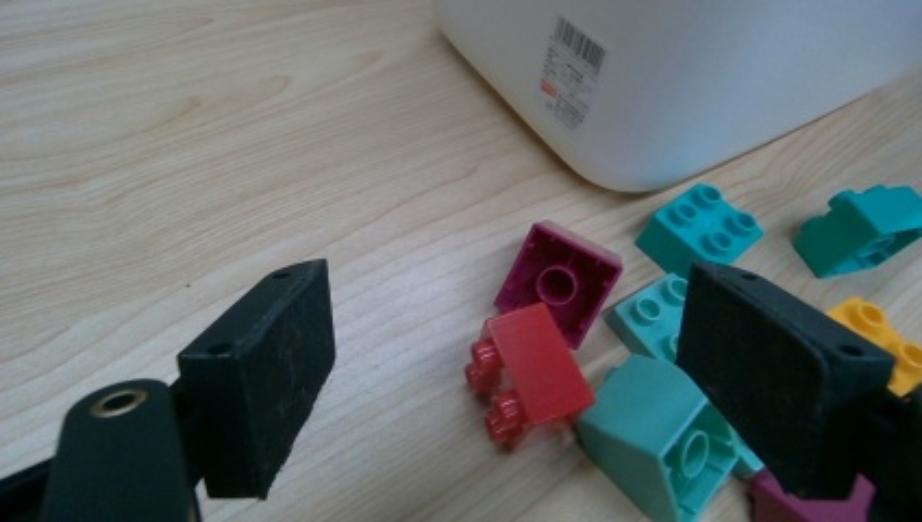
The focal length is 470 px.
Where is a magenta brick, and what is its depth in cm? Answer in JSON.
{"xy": [564, 272], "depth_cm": 15.8}
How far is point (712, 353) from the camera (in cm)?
8.5
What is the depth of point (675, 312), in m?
0.166
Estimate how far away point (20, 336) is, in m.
0.146
